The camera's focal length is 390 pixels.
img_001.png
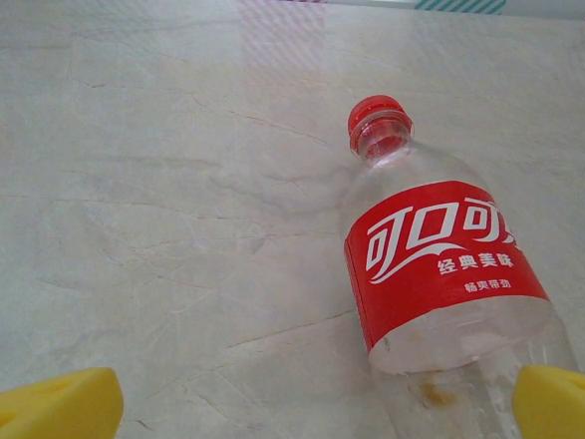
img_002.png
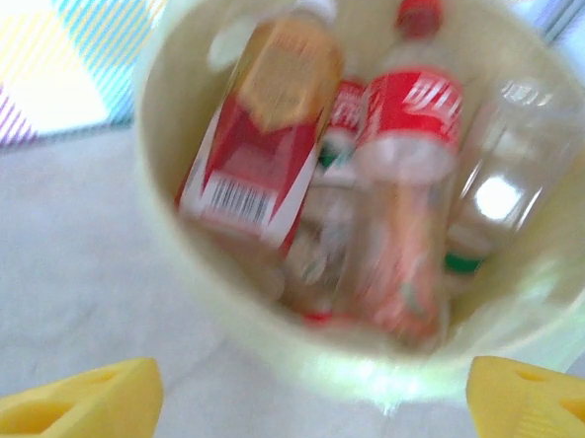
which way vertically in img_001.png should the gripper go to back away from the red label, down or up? down
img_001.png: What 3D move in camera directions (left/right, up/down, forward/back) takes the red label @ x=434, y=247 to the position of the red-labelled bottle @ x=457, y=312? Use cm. right: 0.3, down: 1.8, back: 1.0
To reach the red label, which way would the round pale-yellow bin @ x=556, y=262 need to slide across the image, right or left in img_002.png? left
